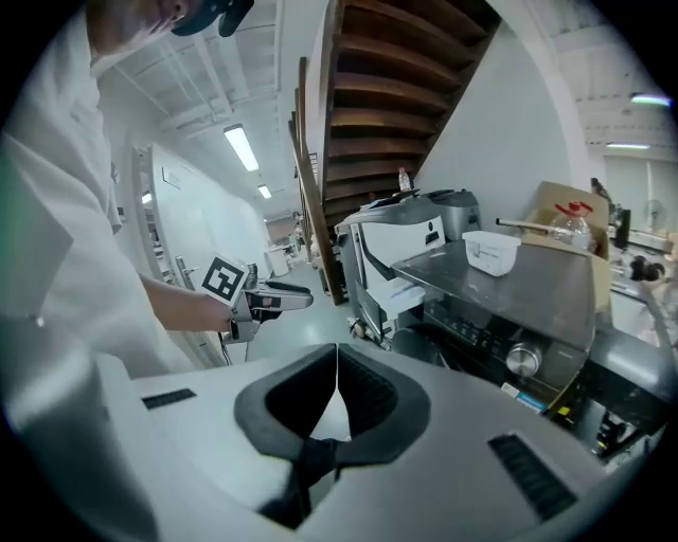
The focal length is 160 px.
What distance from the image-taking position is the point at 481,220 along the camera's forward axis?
1224 millimetres

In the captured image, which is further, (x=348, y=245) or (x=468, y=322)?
(x=348, y=245)

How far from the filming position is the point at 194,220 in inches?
45.84

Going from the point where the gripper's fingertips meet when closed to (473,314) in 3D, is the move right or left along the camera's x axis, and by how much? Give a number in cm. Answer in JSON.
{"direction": "right", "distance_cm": 28.5}

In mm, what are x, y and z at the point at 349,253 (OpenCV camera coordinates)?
(62, -108, 1114)

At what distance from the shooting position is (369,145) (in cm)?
126.8

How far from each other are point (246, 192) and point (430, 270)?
4.525m

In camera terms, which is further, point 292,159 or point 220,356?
point 292,159

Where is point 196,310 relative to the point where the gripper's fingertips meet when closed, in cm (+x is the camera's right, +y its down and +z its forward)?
(-23.4, 1.7, 10.4)

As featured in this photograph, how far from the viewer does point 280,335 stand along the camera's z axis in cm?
174.3

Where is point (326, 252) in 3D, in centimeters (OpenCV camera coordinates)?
(-16.2, -19.9, 190.9)

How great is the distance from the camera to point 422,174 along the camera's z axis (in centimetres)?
165.3

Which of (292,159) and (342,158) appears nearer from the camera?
(342,158)

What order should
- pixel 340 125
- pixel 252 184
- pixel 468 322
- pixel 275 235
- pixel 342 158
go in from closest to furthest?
pixel 468 322 → pixel 340 125 → pixel 342 158 → pixel 252 184 → pixel 275 235

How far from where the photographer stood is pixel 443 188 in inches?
58.41

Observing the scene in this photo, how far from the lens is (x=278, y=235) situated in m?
4.251

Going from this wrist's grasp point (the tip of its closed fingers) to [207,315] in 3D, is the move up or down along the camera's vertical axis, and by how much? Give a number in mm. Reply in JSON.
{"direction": "down", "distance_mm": 27}

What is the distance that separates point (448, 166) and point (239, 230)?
3.299 meters

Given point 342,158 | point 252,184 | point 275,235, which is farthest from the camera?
point 275,235

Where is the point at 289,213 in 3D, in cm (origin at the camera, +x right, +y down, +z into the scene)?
(-140.8, -155.5, 421.6)

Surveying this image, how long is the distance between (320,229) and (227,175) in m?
2.293

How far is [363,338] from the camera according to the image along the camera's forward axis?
1.385 metres

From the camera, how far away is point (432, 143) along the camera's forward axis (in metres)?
1.329

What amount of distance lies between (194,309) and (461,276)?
60.2 centimetres

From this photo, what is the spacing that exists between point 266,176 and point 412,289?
4.126 metres

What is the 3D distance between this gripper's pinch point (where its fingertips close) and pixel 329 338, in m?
1.556

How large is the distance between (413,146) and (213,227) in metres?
2.469
